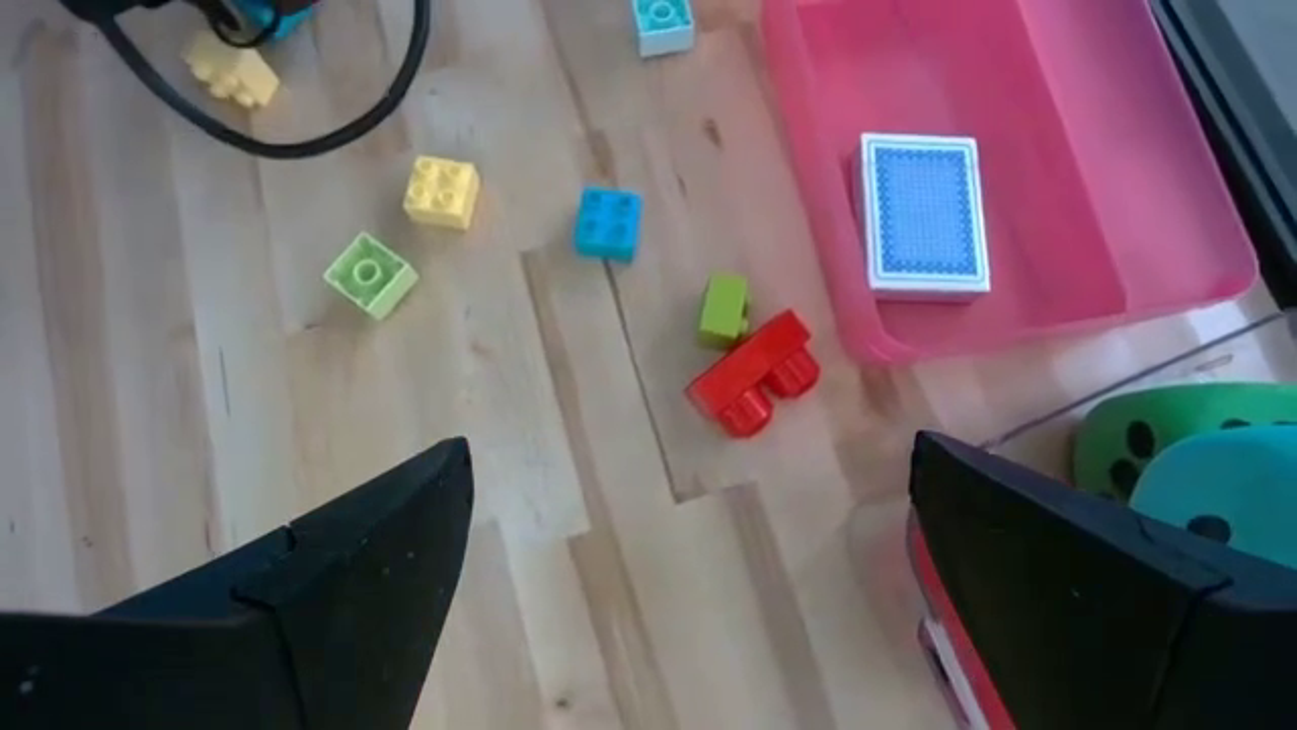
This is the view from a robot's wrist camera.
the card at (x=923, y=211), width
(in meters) 0.063 m
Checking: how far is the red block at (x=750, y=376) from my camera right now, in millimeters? 320 mm
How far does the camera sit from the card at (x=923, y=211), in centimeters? 35.5 cm
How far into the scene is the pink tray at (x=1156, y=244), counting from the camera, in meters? 0.350 m
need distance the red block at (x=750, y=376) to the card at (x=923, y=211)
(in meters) 0.136 m
